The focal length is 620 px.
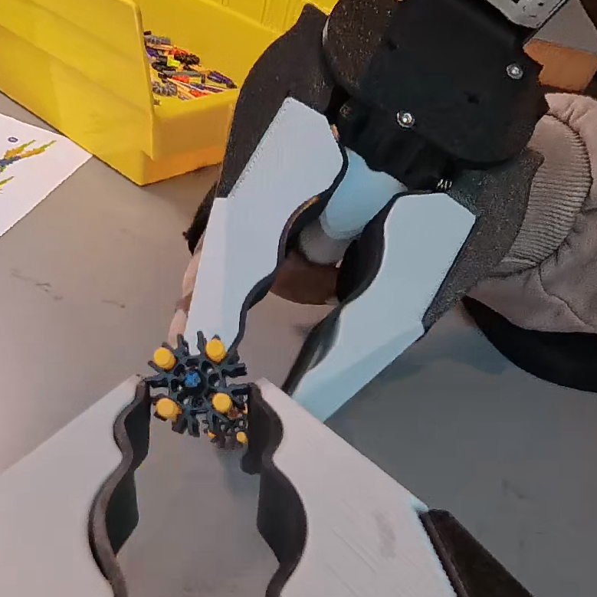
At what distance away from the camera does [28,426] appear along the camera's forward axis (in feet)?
0.781

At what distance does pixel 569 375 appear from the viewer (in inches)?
13.39

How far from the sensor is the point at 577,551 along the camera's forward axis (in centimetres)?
25.1

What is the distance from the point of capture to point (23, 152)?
0.426 m

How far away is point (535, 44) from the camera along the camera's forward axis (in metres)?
0.640
